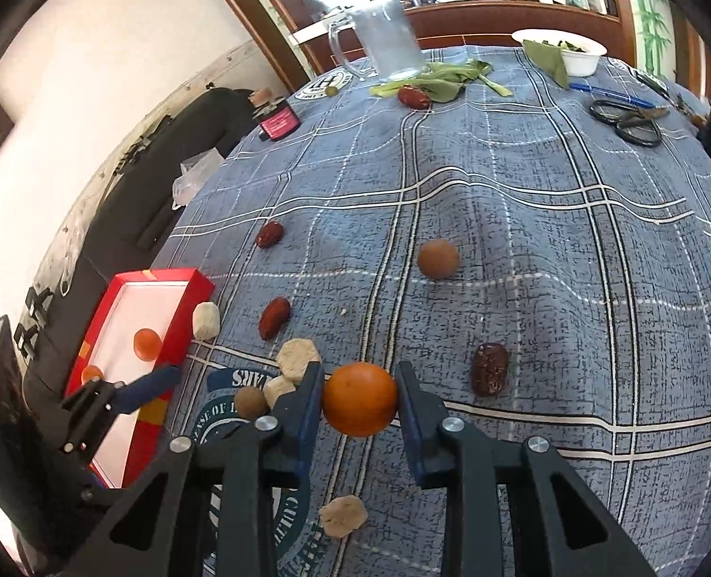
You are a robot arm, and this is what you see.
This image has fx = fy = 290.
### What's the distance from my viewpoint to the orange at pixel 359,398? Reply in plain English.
101 mm from the camera.

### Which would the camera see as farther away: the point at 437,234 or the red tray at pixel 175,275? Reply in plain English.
The farther one is the red tray at pixel 175,275.

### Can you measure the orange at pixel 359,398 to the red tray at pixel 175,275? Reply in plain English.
~266 mm

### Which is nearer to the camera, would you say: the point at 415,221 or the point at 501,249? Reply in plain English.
I'd say the point at 501,249.

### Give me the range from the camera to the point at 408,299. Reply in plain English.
The camera is 169 mm from the point at 408,299.

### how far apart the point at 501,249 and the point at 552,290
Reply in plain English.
~39 mm

